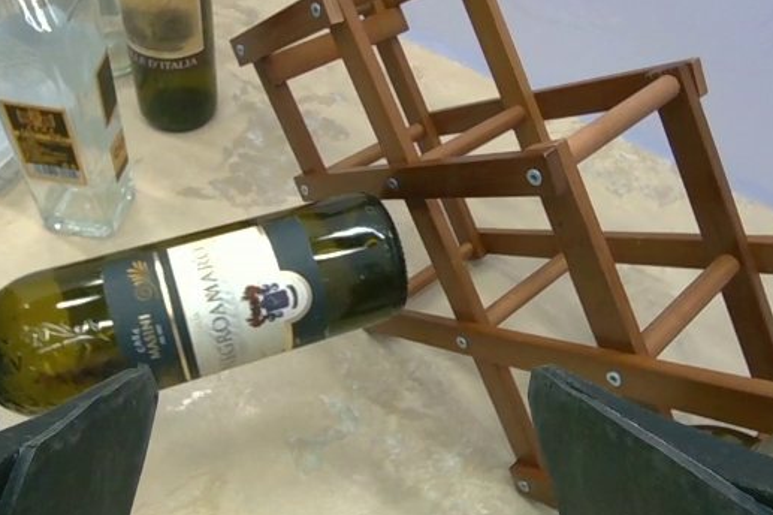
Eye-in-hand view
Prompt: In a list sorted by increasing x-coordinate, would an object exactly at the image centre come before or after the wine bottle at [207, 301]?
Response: After.

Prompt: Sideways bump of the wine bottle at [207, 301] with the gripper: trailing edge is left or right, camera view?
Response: Right.

